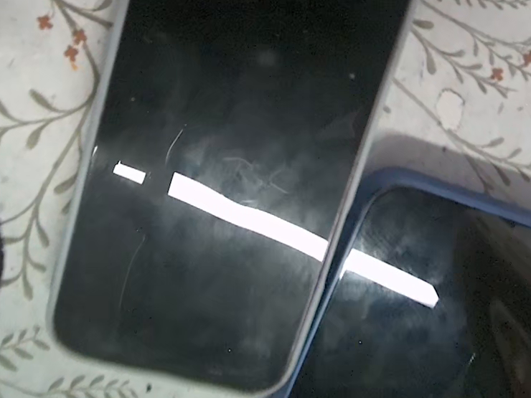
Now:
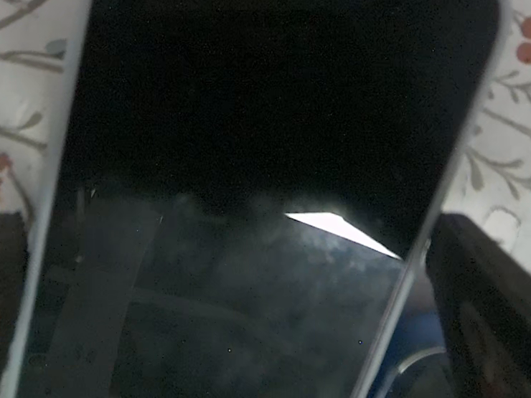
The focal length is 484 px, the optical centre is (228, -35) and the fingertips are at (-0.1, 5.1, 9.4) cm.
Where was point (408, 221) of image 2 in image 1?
[372, 77]
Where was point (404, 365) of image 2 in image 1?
[373, 203]
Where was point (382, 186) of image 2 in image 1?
[352, 53]
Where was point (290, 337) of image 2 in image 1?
[286, 172]
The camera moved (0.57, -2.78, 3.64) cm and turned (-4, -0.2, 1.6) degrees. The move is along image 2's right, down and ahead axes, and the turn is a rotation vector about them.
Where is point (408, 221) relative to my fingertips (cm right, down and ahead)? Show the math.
Match in image 1: (372, 77)
Lens distortion: small
With the camera's turn undone = (372, 77) rotated by (4, 0.2, -1.6) degrees = (374, 38)
Disparity in y = 38 − 221 = -183 px
Pixels from centre = 38 − (-35) = 73 px
Depth = (focal length × move down − pixels from centre × move ahead) ÷ disparity = (484 × (-2.78) − 73 × 3.64) ÷ (-183) = (-1345.52 − 265.72) ÷ (-183) = -1611.24 ÷ (-183) = 8.8 cm
Right of the camera ≈ 3.3 cm
Down from the camera ≈ 4.4 cm
From the fingertips = (right, down, depth) − fingertips = (3.3, 4.4, 8.8) − (-0.1, 5.1, 9.4) = (3.4, -0.7, -0.6) cm
Between the fingers? maybe
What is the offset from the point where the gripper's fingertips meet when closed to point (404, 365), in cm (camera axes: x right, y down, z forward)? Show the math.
Match in image 1: (373, 203)
Lens distortion: small
With the camera's turn undone = (373, 203) rotated by (4, 0.2, -1.6) degrees = (376, 159)
Disparity in y = 159 − 365 = -206 px
Pixels from centre = 159 − (-35) = 194 px
Depth = (focal length × move down − pixels from centre × move ahead) ÷ disparity = (484 × (-2.78) − 194 × 3.64) ÷ (-206) = (-1345.52 − 706.16) ÷ (-206) = -2051.68 ÷ (-206) = 10.0 cm
Right of the camera ≈ 3.7 cm
Down from the camera ≈ 7.8 cm
From the fingertips = (right, down, depth) − fingertips = (3.7, 7.8, 10.0) − (-0.1, 5.1, 9.4) = (3.8, 2.7, 0.6) cm
Between the fingers? no
